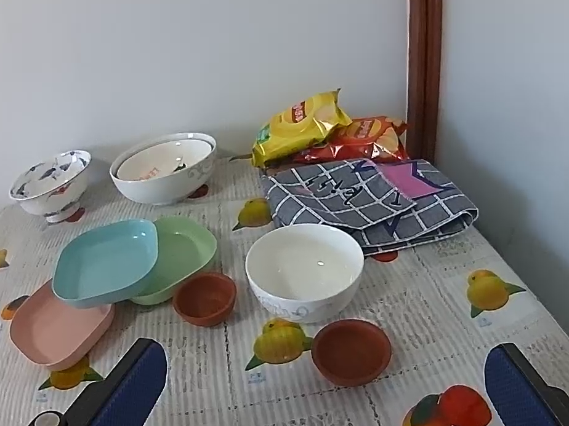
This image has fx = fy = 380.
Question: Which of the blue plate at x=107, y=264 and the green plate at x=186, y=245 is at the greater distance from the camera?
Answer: The green plate

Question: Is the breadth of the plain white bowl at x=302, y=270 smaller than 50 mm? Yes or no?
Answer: No

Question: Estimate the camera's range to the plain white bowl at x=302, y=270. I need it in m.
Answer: About 0.428 m

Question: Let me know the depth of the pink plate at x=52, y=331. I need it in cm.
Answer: About 36.9 cm

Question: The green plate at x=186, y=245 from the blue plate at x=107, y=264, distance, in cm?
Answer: About 11.6 cm

